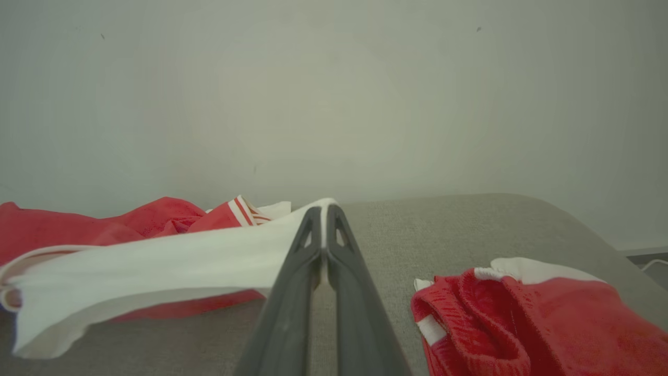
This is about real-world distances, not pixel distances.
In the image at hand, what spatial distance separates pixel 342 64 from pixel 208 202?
370 mm

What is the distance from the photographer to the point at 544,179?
0.478m

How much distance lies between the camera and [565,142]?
0.439 m

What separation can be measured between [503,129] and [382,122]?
0.680ft

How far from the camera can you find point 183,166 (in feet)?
1.567

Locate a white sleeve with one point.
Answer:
(157, 266)

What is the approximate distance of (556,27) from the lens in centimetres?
35.2

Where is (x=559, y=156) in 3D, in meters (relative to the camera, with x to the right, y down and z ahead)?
(0.407, -0.055, 0.453)

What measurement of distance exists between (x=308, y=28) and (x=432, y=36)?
0.179m

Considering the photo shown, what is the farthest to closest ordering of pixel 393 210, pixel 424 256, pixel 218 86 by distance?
pixel 218 86, pixel 393 210, pixel 424 256

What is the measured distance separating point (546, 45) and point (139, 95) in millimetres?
633

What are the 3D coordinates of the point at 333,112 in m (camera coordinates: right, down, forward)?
(0.000, -0.123, 0.425)

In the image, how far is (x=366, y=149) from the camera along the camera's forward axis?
1.502 ft

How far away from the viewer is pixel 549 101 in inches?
15.95

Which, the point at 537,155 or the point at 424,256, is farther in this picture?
the point at 537,155

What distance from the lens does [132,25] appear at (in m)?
0.357

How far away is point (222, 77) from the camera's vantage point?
396 mm

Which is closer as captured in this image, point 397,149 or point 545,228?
point 545,228
